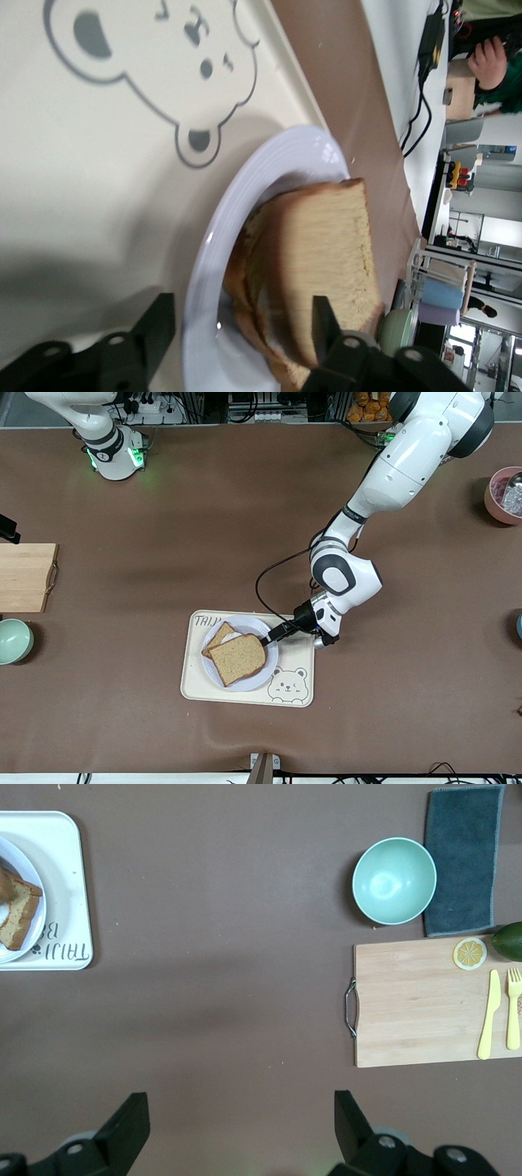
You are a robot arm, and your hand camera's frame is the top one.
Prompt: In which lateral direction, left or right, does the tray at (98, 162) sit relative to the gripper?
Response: Measured against the claw, the tray at (98, 162) lies left.

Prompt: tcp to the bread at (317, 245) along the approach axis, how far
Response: For the fingertips to be even with the bread at (317, 245), the arm must advance 46 millimeters.

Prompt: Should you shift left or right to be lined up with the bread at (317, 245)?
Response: Relative to the gripper, the bread at (317, 245) is on the right.

